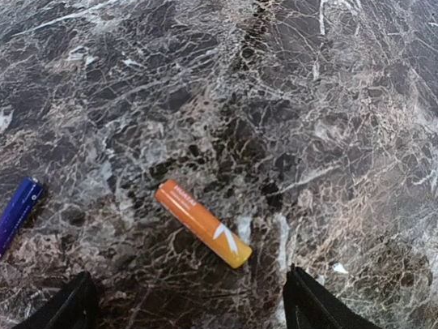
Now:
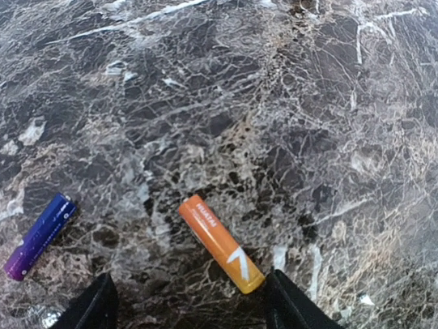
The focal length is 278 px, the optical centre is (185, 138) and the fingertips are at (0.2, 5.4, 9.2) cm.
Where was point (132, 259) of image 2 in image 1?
[99, 236]
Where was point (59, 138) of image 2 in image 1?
[26, 125]
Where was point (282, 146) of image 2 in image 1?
[241, 117]
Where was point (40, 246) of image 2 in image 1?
[12, 229]
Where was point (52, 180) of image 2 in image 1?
[21, 165]
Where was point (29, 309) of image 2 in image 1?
[7, 293]
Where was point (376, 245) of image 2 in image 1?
[345, 213]
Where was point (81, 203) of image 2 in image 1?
[48, 185]
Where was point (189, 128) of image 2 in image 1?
[149, 105]
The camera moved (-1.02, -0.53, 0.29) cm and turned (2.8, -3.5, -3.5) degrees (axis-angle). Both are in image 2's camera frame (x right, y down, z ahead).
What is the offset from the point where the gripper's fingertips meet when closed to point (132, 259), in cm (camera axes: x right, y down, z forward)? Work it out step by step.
Same point in image 1: (99, 236)
Lens distortion: too large to triangulate
Estimated depth ≈ 10.2 cm
Right of the camera ≈ -2.1 cm
Down from the camera ≈ 4.8 cm
Offset = (right, down, depth) - fingertips = (-2.1, 4.8, 10.2) - (0.2, 5.4, 9.2) = (-2.3, -0.6, 1.0) cm
Between the fingers? maybe
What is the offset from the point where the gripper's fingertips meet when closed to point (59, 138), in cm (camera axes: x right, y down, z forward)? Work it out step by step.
Same point in image 1: (26, 125)
Lens distortion: too large to triangulate
Estimated depth ≈ 12.3 cm
Right of the camera ≈ -6.0 cm
Down from the camera ≈ 0.0 cm
Offset = (right, down, depth) - fingertips = (-6.0, 0.0, 12.3) - (0.2, 5.4, 9.2) = (-6.2, -5.4, 3.1) cm
Between the fingers? no
